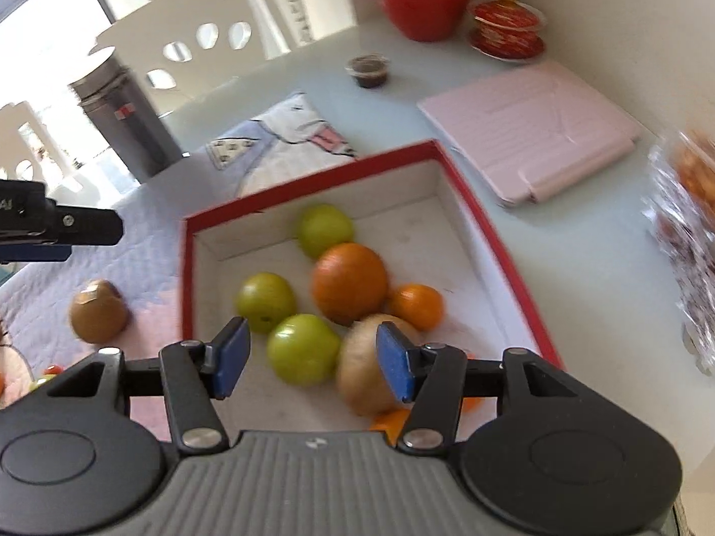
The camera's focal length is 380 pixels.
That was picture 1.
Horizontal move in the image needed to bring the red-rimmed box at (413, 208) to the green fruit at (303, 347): left.
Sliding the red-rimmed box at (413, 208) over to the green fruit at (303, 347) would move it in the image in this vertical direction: down.
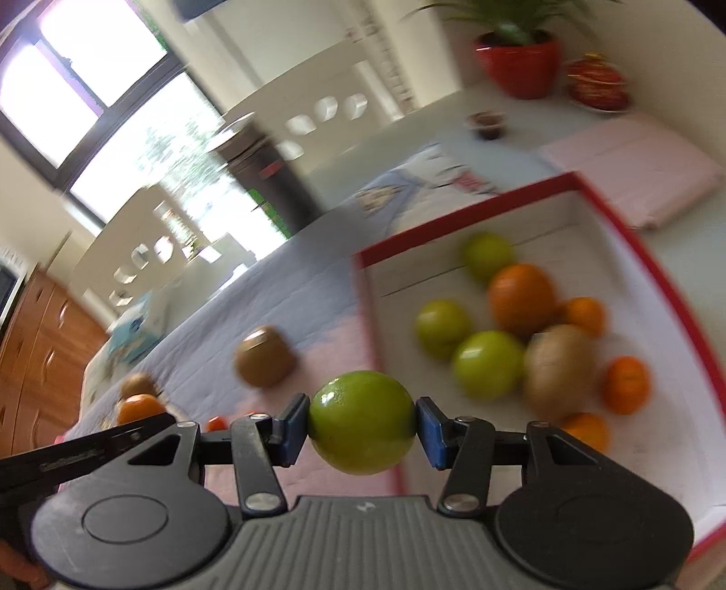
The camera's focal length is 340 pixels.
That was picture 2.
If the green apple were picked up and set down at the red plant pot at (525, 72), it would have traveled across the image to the right.
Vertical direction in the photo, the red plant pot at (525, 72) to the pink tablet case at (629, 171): down.
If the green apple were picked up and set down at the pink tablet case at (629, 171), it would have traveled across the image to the right.
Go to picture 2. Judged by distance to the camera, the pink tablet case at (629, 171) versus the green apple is farther.
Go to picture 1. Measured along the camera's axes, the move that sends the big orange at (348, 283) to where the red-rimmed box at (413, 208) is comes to 0.065 metres to the right, 0.056 metres up and 0.079 metres forward.
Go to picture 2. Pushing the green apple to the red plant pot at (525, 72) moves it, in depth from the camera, farther
